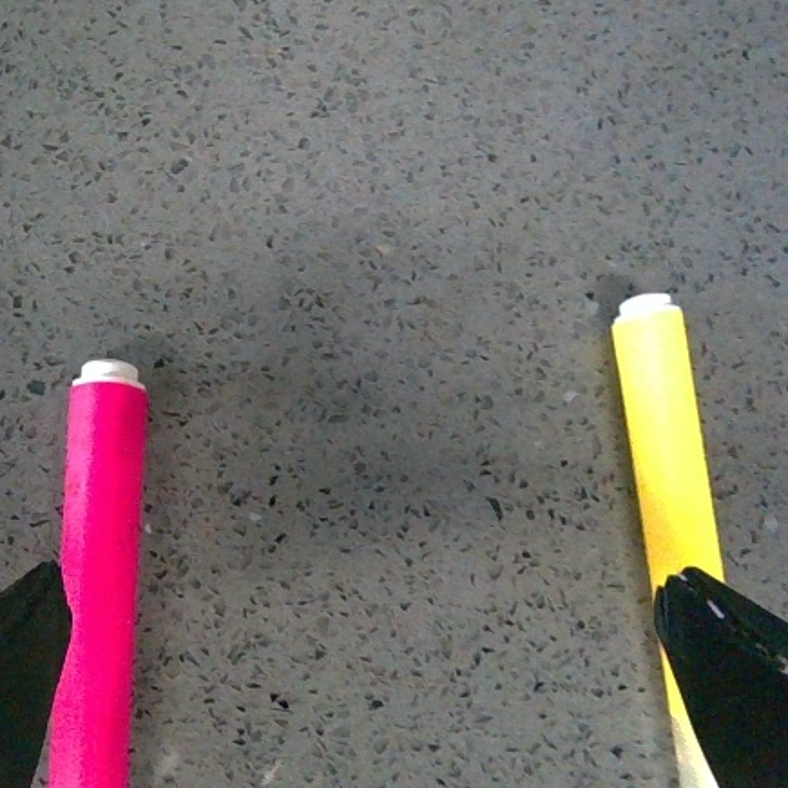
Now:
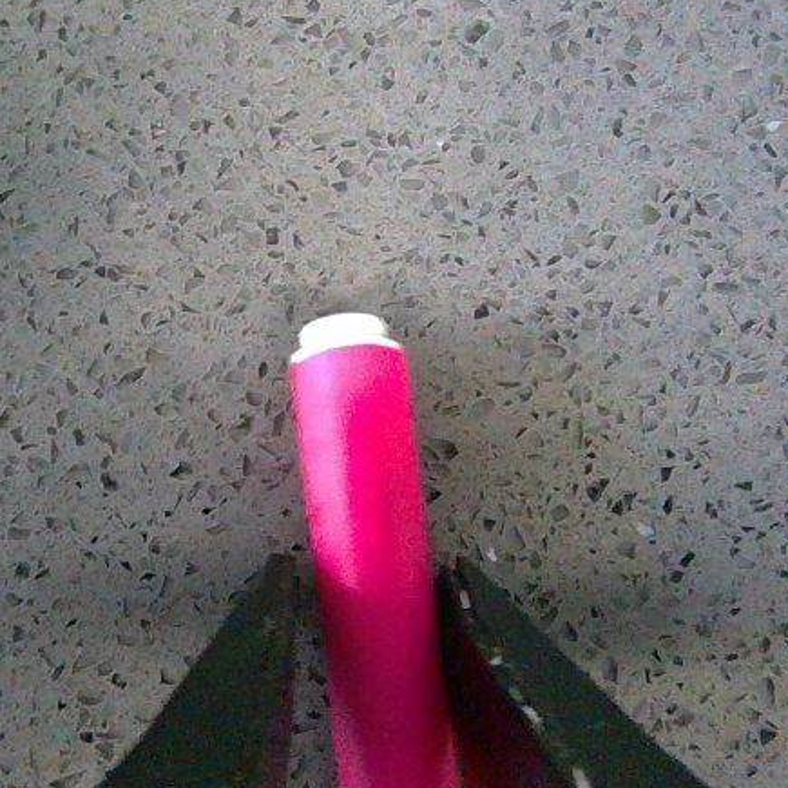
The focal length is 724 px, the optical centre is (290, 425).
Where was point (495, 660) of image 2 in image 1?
on the gripper
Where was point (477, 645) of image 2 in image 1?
on the gripper
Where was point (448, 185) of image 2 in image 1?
[149, 287]
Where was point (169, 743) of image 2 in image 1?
on the gripper
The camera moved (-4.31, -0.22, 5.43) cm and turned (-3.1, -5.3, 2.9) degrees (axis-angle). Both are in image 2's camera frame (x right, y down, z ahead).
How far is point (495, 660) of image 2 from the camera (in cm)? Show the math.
In image 1: it moves with the camera, so can't triangulate
Depth ≈ 7.6 cm
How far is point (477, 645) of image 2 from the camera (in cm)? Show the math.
In image 1: it moves with the camera, so can't triangulate
Depth ≈ 8.0 cm
